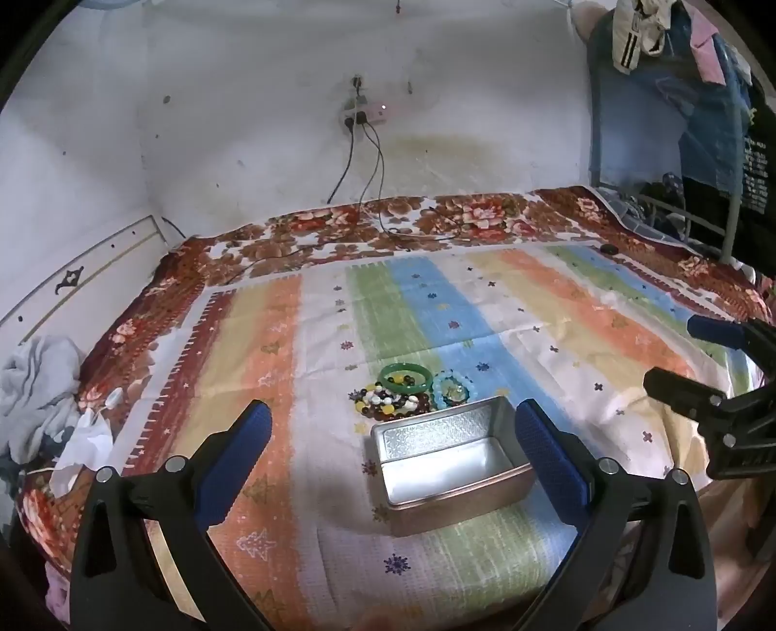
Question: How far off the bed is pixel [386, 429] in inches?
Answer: Its height is 2.3 inches.

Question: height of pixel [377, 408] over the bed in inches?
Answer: It's 0.0 inches up.

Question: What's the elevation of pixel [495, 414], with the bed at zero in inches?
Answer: Its height is 1.6 inches.

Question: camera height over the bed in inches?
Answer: It's 11.5 inches up.

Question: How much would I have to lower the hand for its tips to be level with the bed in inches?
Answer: I'd estimate 7.6 inches.

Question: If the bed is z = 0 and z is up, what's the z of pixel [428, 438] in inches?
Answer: It's 1.1 inches up.

